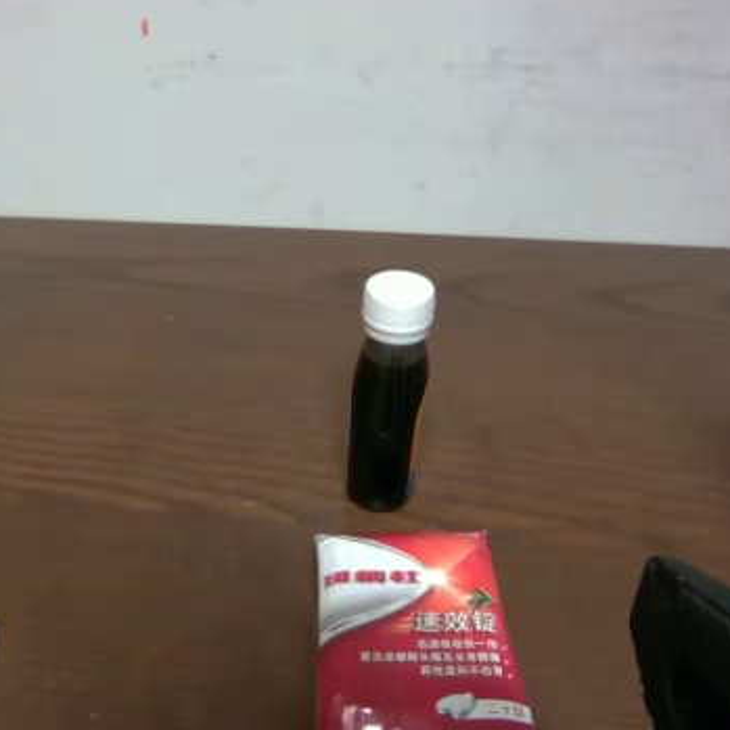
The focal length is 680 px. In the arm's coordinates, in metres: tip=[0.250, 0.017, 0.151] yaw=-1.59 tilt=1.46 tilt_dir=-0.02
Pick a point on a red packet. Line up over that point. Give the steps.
Red packet: pixel (419, 664)
Where the gripper would land: below the picture
Error right in the picture ≈ 0.043 m
Error up in the picture ≈ 0.073 m
Picture right, in the arm's axes = (cos(yaw), sin(yaw)) = (cos(-1.59), sin(-1.59)) = (-0.019, -1.000)
Picture up, in the arm's axes = (-sin(yaw), cos(yaw)) = (1.000, -0.019)
Move = error right · picture right + error up · picture up = 0.043 · (-0.019, -1.000) + 0.073 · (1.000, -0.019) = (0.072, -0.044) m
New position = tip + move = (0.250, 0.017) + (0.072, -0.044) = (0.322, -0.027) m
Length of the move = √(0.072² + (-0.044)²) = 0.084 m
Lined up to begin with (within 0.02 m)? 0.084 ≥ 0.02, so no
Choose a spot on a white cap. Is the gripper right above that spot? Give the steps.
White cap: pixel (400, 291)
Where the gripper would land: below the picture
Error right in the picture ≈ 0.042 m
Error up in the picture ≈ 0.190 m
Picture right, in the arm's axes = (cos(yaw), sin(yaw)) = (cos(-1.59), sin(-1.59)) = (-0.019, -1.000)
Picture up, in the arm's axes = (-sin(yaw), cos(yaw)) = (1.000, -0.019)
Move = error right · picture right + error up · picture up = 0.042 · (-0.019, -1.000) + 0.190 · (1.000, -0.019) = (0.189, -0.046) m
New position = tip + move = (0.250, 0.017) + (0.189, -0.046) = (0.439, -0.029) m
Length of the move = √(0.189² + (-0.046)²) = 0.195 m
Lined up (within 0.02 m)? 0.195 ≥ 0.02, so no
